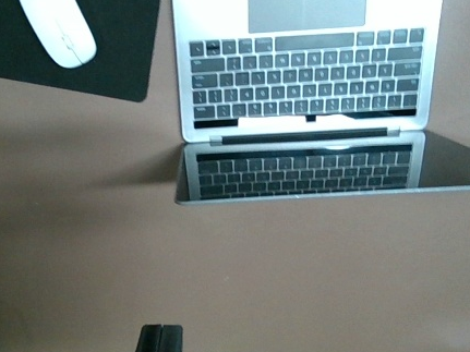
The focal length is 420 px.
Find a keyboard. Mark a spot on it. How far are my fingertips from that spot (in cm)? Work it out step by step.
Where the fingertips would meet: pixel (162, 349), depth ≈ 16.4 cm
Keyboard: pixel (334, 73), depth ≈ 49.6 cm
Ahead = object depth - fingertip depth = 49.6 - 16.4 = 33.2 cm
Right of the fingertips ≈ 18.2 cm
Down from the fingertips ≈ -19.9 cm
Straight-line distance = √(ahead² + right² + down²) = √(33.2² + 18.2² + (-19.9)²) = 42.8 cm
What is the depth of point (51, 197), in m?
0.56
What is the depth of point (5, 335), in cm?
63.3
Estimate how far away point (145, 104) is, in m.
0.52
